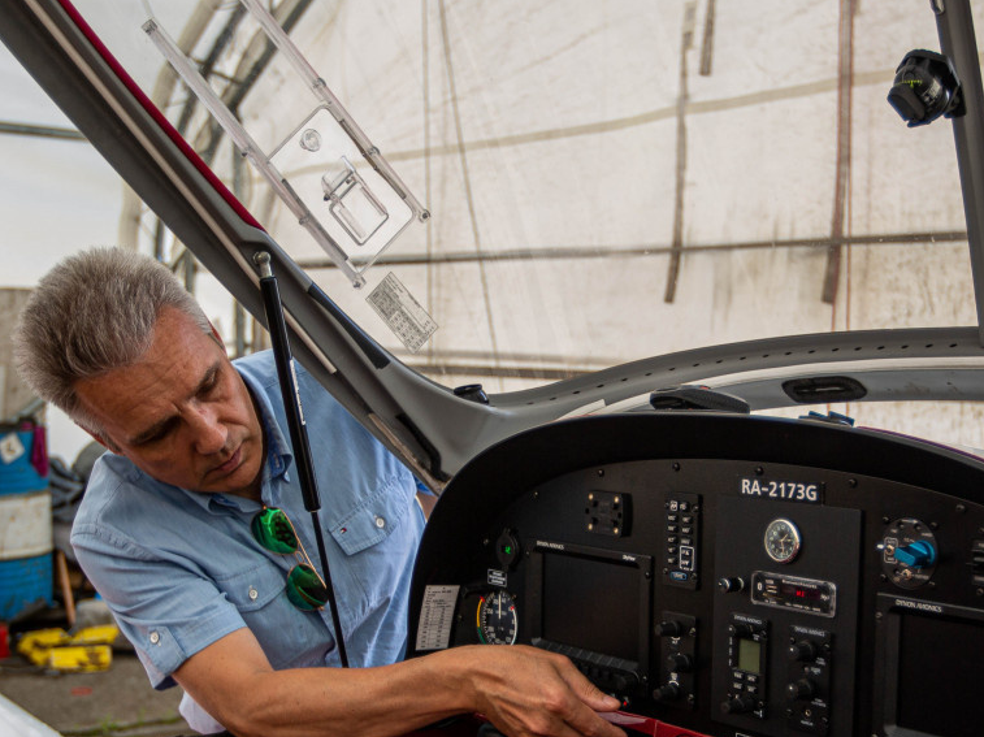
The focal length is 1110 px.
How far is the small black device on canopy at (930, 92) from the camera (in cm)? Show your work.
Edges: (917, 48), (917, 126)
Actual size ≈ 9.7 cm
Apparent size = 126 - 48 = 78 px
Distance = focal length × actual size / apparent size = 1110 × 9.7 / 78 = 138.0 cm
